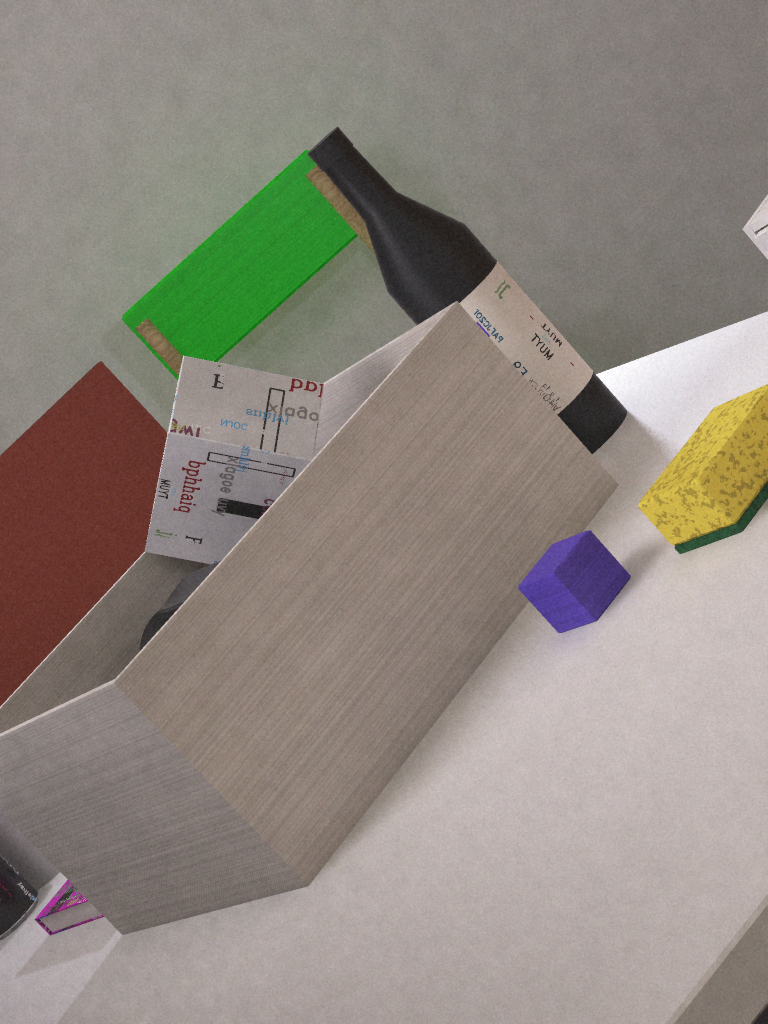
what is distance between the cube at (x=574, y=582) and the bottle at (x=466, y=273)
1.2 feet
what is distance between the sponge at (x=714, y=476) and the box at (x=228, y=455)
1.3 feet
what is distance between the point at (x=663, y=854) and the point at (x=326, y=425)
2.4 feet
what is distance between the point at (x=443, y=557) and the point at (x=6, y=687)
4.0 feet
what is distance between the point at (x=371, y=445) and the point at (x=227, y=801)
0.9 feet
